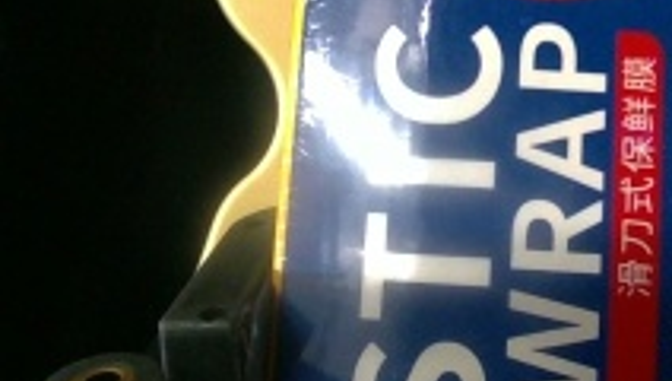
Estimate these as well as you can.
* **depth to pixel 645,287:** 2.9 inches
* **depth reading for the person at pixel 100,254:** Can't see any person
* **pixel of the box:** 518,227
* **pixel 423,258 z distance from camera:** 3.0 inches
